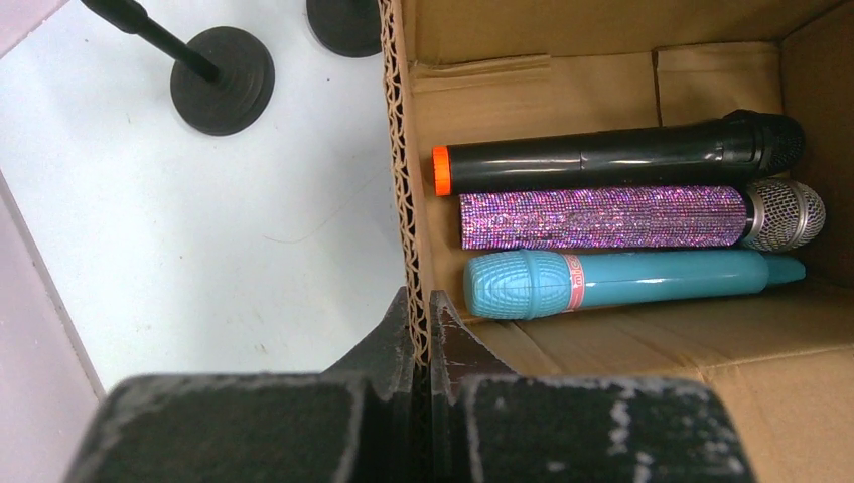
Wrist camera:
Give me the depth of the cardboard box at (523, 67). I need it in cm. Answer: 30.4cm
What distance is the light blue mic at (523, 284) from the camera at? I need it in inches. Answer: 10.4in
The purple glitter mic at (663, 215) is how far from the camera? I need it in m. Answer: 0.276m
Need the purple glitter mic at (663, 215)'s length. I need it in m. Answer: 0.183m
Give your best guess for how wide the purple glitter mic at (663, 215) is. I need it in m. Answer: 0.038m
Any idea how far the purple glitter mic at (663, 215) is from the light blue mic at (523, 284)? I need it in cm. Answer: 10.2cm
